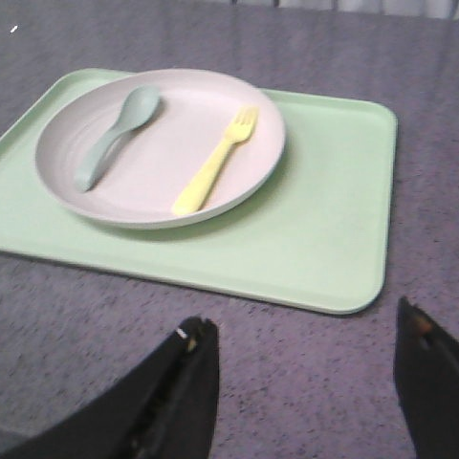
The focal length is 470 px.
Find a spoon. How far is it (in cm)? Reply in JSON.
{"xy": [141, 102], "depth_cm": 49.1}
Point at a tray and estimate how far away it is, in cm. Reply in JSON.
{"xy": [302, 244], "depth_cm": 38.7}
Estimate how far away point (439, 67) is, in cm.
57.2
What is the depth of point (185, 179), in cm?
43.8
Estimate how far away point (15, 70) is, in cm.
56.5
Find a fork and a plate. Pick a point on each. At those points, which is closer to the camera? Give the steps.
Fork: at (189, 201), depth: about 40.0 cm
Plate: at (160, 157), depth: about 45.8 cm
Depths: 40.0 < 45.8
Closer: fork
